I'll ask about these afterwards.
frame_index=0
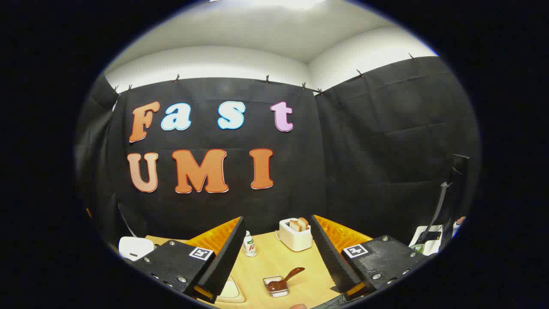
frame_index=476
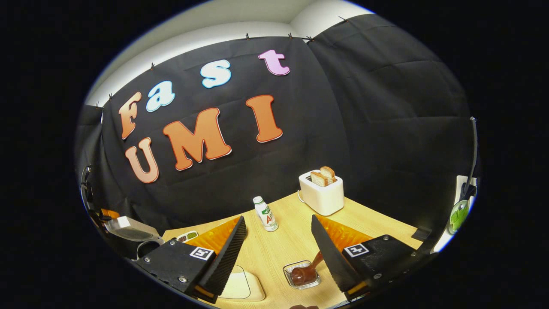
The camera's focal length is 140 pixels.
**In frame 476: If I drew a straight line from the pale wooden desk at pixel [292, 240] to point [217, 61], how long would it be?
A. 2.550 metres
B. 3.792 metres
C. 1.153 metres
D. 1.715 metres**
C.

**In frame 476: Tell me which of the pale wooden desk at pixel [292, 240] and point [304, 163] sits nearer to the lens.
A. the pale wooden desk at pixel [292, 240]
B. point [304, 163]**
A.

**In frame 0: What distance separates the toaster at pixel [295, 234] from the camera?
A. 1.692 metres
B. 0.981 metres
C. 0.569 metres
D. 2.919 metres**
C.

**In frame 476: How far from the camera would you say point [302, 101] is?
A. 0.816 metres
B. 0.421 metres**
A.

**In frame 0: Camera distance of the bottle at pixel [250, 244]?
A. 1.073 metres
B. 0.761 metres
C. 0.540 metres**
C.

